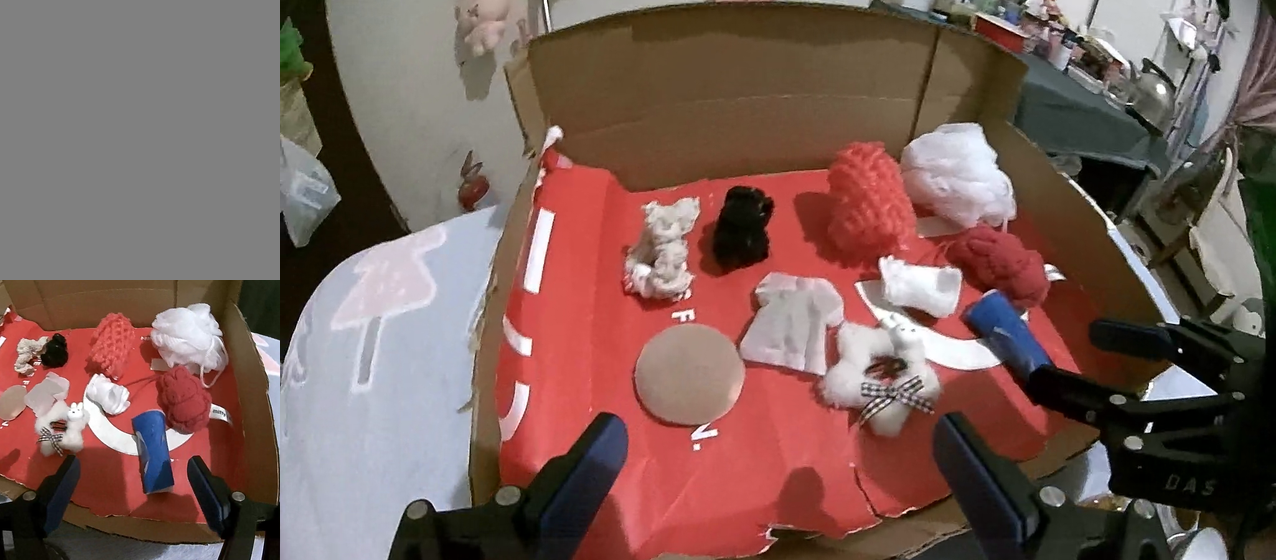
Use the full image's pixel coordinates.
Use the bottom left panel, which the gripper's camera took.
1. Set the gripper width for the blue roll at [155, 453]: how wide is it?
28 mm
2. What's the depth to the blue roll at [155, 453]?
154 mm
